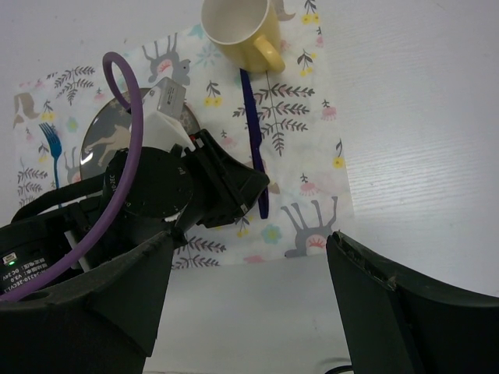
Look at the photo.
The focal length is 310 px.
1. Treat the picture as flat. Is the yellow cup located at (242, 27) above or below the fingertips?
above
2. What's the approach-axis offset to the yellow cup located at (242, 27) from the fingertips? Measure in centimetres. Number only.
32.7
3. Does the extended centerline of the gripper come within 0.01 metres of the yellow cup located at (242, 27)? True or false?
false
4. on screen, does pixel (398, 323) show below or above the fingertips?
below
